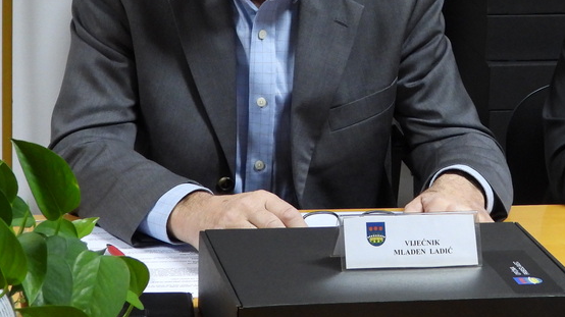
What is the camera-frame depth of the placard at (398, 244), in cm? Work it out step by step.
Opposite edges: (337, 242), (477, 238)
Actual span across the line of sight ~ 13.9 cm
Span in pixels = sqrt((477 - 337)**2 + (242 - 238)**2) = 140 px
Focal length ~ 2120 px
Distance from the camera = focal length * actual span / span in pixels = 2120 * 13.9 / 140 = 210.5 cm
